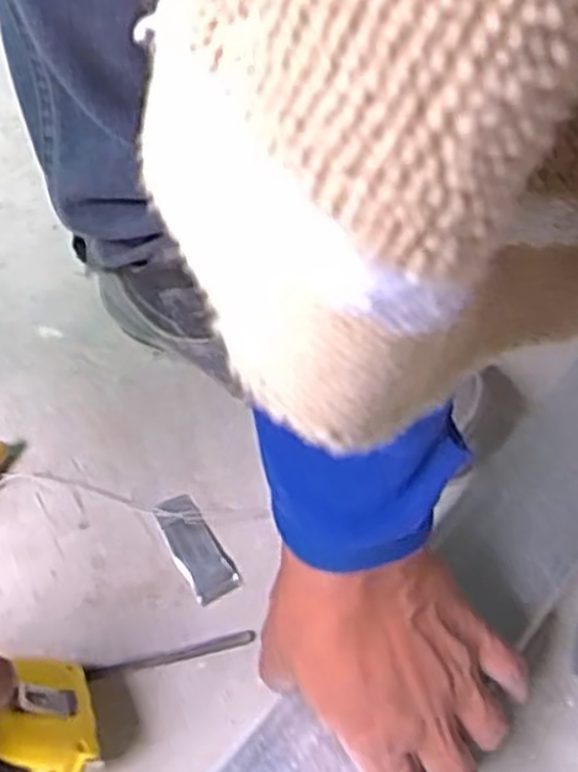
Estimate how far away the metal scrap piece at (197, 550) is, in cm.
52.2
